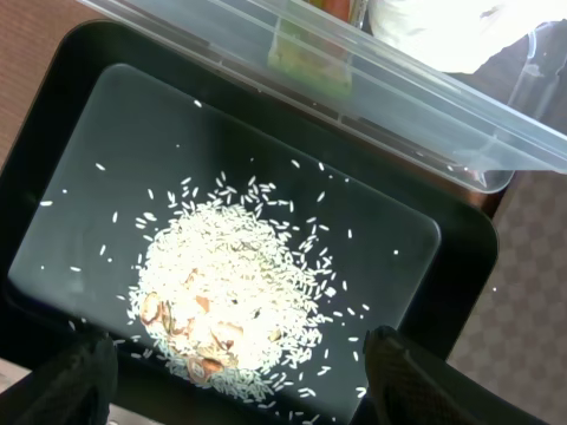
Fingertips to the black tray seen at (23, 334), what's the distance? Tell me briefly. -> The black tray seen at (23, 334) sits 7.3 inches from the gripper's fingertips.
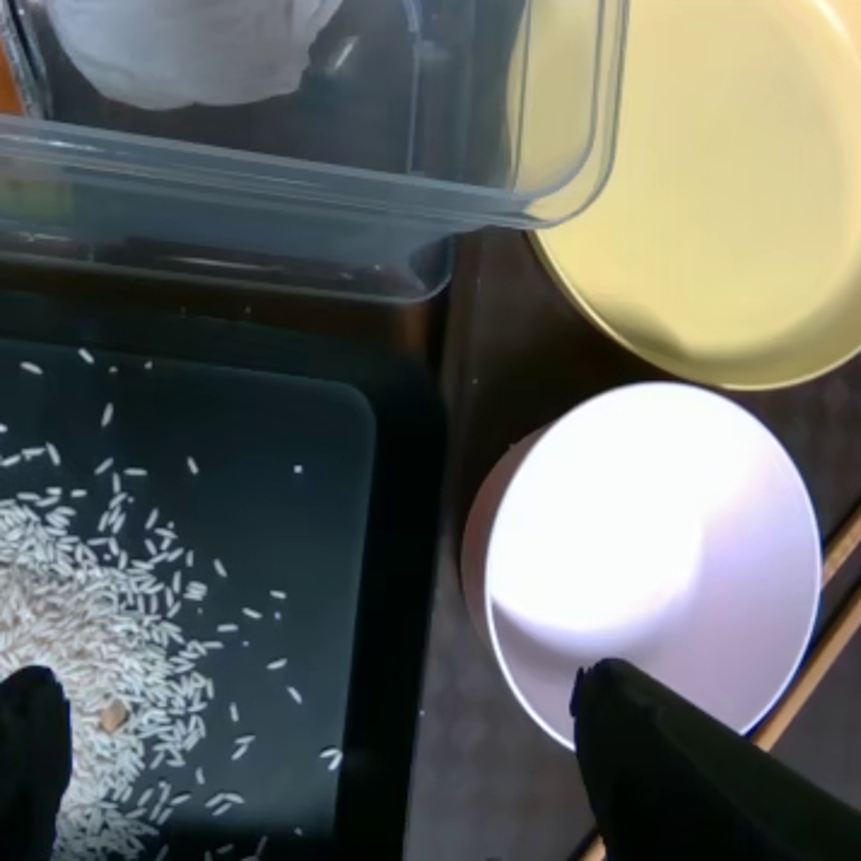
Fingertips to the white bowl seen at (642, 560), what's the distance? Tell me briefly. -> The white bowl seen at (642, 560) sits 9.0 inches from the gripper's fingertips.
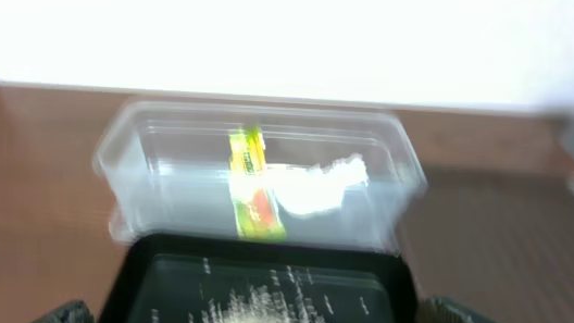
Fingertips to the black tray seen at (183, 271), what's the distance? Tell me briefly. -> The black tray seen at (183, 271) sits 11.1 inches from the gripper's fingertips.
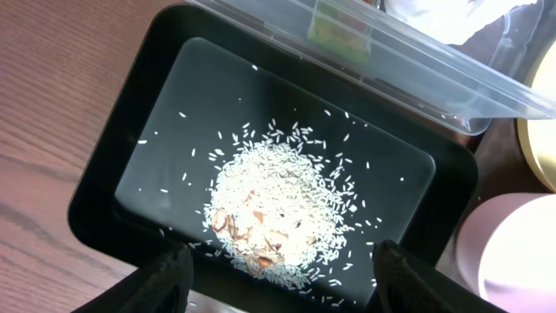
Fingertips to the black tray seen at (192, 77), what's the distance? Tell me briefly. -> The black tray seen at (192, 77) sits 7.2 inches from the gripper's fingertips.
